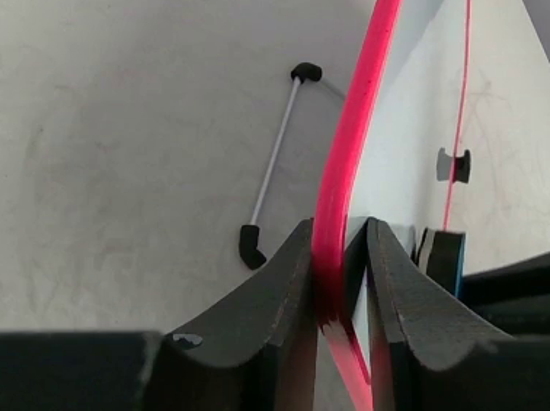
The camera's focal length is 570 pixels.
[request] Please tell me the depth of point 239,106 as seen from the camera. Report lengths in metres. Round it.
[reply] 0.37 m.
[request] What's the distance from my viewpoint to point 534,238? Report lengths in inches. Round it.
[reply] 22 in.
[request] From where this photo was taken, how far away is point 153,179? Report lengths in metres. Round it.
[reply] 0.32 m.
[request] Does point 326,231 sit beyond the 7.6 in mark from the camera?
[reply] No.
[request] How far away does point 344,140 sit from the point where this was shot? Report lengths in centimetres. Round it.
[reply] 13 cm.
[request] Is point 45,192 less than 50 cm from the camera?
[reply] Yes.
